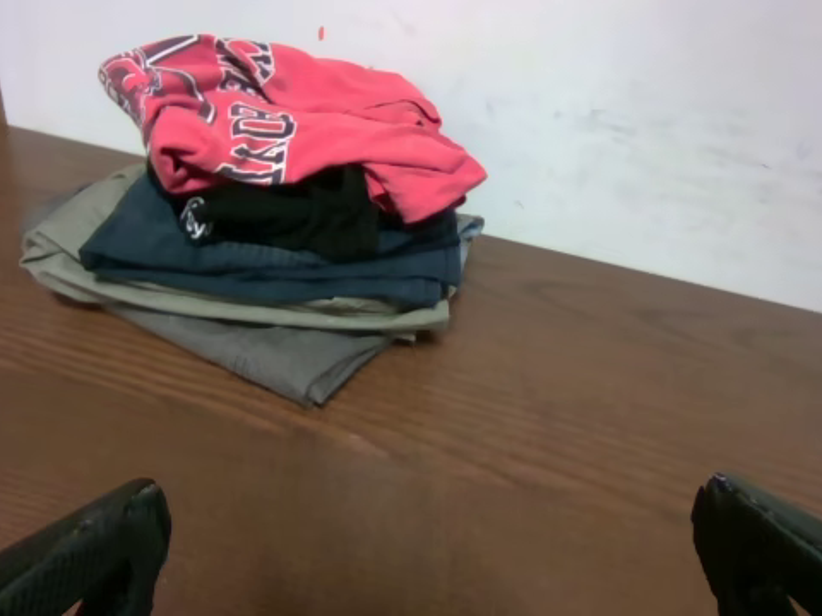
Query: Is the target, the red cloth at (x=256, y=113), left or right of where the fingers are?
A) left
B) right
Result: A
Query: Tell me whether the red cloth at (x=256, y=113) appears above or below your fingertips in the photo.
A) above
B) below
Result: A
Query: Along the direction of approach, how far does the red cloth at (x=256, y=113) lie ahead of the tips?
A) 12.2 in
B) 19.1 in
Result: A
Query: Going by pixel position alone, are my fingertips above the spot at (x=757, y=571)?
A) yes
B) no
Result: A
